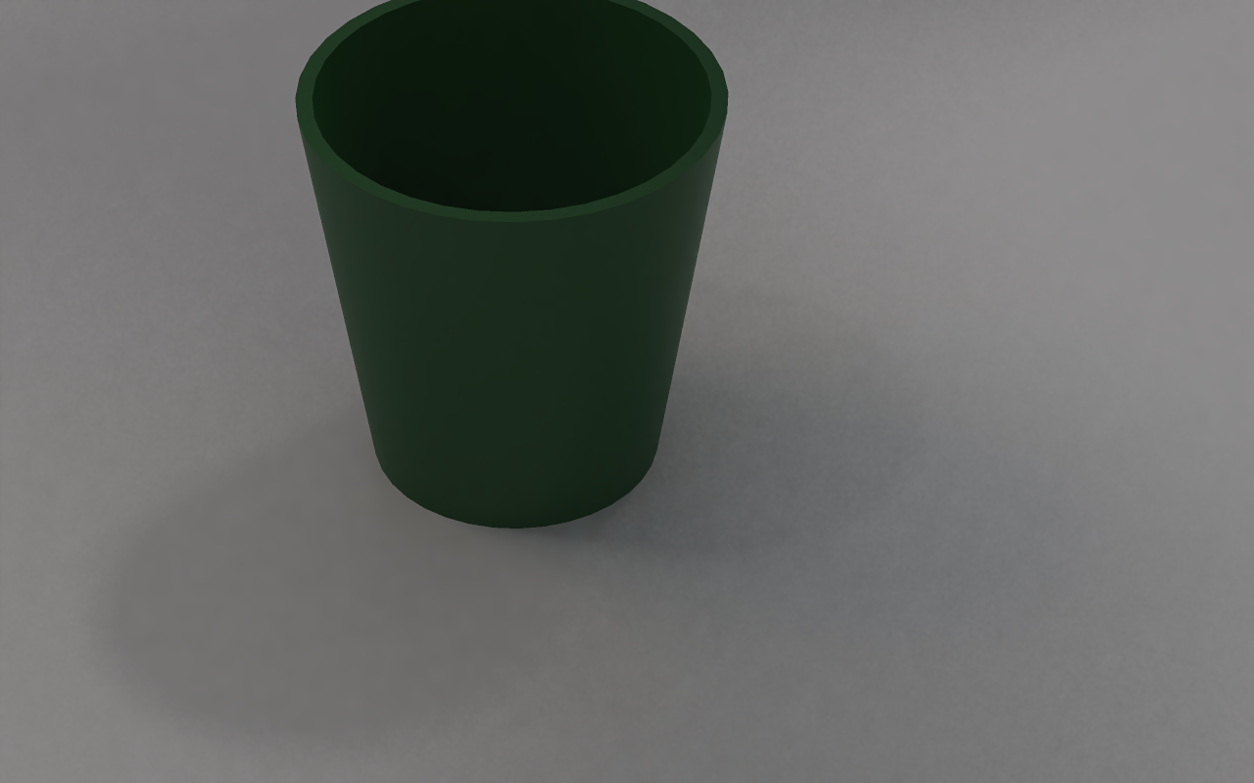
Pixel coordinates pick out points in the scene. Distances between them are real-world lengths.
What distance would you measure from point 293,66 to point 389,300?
16.5 centimetres

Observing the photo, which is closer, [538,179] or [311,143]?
[311,143]

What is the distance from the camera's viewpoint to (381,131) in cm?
75.7

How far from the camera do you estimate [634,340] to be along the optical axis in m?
0.730

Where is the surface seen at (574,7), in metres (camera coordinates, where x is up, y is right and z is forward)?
(0.071, -0.010, 0.755)

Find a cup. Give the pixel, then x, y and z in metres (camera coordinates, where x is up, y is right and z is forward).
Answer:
(507, 306), at (0.015, -0.021, 0.712)

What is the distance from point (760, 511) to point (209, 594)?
0.340 ft

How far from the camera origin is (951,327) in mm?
804

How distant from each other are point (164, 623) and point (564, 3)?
13.6 cm

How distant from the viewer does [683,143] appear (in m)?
0.747

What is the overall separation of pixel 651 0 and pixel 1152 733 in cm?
24.9

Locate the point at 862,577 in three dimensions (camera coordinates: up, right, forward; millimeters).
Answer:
(-34, 43, 744)

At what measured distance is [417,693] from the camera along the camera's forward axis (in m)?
0.719

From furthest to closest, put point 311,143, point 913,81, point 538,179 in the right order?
point 913,81, point 538,179, point 311,143

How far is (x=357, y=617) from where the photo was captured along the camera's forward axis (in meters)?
0.735

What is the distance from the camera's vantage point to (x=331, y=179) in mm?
712

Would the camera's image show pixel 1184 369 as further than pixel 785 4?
No

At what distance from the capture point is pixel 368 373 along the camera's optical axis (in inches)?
29.33
